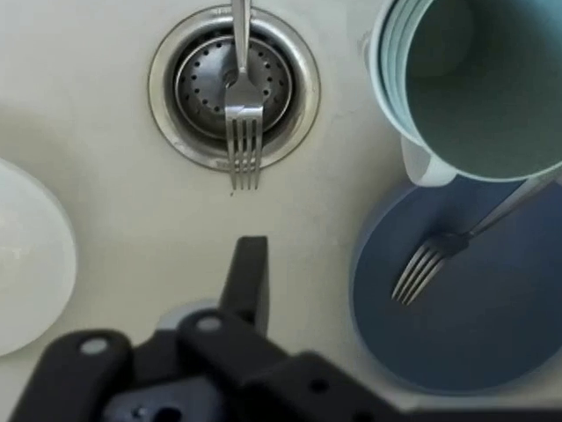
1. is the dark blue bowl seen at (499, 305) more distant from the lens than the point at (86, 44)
yes
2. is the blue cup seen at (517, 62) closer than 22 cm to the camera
no
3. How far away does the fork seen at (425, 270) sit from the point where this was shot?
around 47.8 cm
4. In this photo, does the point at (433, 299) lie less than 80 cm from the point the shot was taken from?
yes
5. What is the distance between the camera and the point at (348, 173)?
around 46.0 cm
